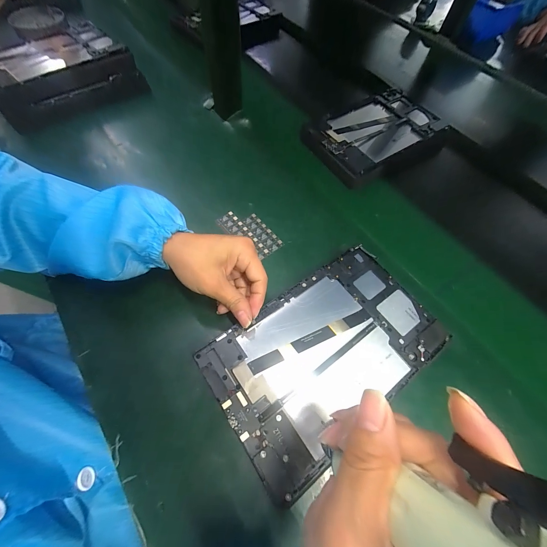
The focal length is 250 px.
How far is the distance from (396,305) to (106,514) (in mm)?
401

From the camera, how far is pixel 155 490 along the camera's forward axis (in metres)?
0.225

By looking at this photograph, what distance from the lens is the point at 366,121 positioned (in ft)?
1.551

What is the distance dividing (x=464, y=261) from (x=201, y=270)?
1.208 feet

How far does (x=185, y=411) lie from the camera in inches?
10.07

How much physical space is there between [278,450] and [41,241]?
30.6 centimetres

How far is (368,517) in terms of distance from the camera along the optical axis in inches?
3.79

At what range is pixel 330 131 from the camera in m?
0.447

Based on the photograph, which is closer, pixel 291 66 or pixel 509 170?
pixel 509 170

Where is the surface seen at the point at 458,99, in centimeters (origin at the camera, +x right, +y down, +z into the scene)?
(51.8, -48.6, 69.8)

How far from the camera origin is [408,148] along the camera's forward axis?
446mm

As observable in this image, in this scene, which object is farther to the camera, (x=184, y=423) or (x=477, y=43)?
(x=477, y=43)

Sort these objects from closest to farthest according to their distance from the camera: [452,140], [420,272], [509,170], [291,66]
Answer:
[420,272], [452,140], [509,170], [291,66]

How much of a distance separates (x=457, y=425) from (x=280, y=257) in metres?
0.264

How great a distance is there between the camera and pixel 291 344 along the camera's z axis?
0.870ft

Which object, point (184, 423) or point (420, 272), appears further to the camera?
point (420, 272)

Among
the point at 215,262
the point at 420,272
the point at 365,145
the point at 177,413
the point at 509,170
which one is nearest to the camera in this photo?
the point at 215,262

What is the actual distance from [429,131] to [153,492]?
651 millimetres

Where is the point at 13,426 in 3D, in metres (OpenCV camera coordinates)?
(-0.214, 0.126, 0.205)

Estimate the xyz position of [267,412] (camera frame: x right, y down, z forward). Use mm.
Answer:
(-6, 129, 232)

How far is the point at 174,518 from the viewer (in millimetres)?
217

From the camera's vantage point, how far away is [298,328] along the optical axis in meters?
0.273

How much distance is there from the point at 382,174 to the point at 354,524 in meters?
0.454
